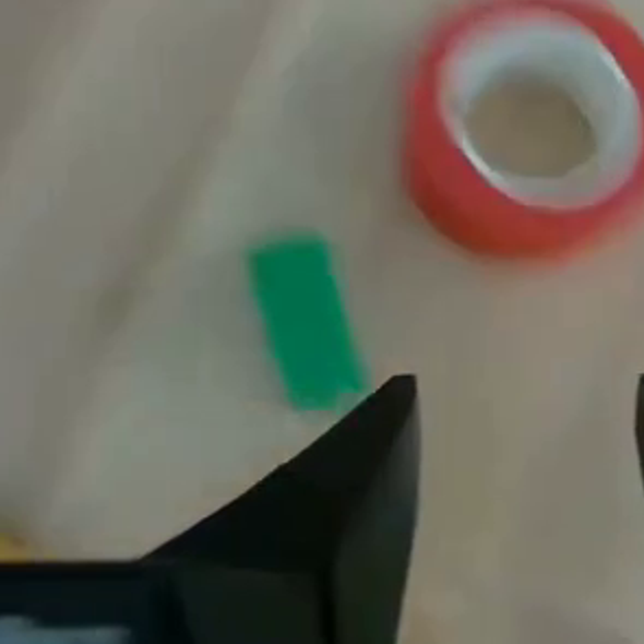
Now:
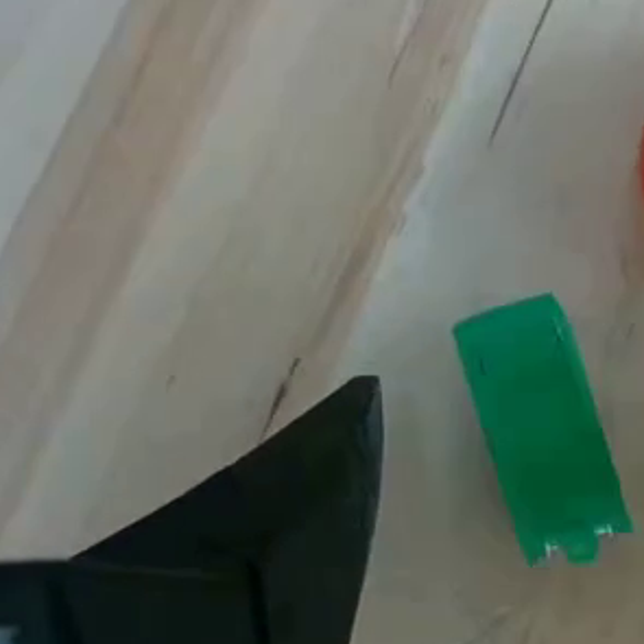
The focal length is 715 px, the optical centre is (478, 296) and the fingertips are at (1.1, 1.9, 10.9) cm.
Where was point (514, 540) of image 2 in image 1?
[282, 386]
